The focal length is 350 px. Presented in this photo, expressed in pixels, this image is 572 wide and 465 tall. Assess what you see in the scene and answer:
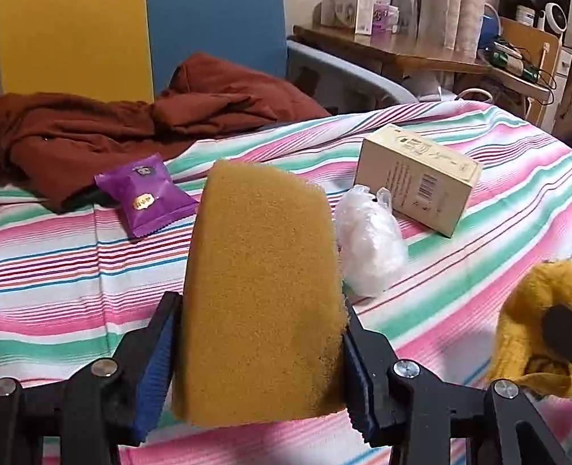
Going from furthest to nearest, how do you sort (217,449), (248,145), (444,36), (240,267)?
(444,36)
(248,145)
(217,449)
(240,267)

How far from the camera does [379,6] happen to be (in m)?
1.043

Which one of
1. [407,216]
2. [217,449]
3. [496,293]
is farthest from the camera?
[407,216]

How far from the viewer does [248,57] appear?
2.696 ft

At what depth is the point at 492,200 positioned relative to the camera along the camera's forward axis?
12.18 inches

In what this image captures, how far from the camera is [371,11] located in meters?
1.000

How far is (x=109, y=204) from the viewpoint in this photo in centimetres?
24.6

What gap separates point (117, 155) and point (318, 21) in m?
1.211

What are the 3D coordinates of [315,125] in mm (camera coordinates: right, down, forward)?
(34, -117, 374)

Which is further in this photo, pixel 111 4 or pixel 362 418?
pixel 111 4

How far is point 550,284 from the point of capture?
129 millimetres

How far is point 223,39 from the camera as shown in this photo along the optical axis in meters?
0.770

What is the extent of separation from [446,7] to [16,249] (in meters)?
1.588

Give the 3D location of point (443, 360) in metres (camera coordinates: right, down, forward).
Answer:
(0.087, 0.071, 0.169)

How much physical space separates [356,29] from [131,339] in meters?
1.210

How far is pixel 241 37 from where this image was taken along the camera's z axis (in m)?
0.791

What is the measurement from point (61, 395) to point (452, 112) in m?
0.567

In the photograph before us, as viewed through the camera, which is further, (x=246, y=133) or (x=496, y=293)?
(x=246, y=133)

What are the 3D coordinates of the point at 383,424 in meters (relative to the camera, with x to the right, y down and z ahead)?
(0.022, 0.043, 0.068)

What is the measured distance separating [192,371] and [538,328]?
5.77 inches

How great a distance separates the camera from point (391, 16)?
113.5 cm

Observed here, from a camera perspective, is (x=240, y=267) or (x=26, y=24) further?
(x=26, y=24)

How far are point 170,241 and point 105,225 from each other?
52 mm
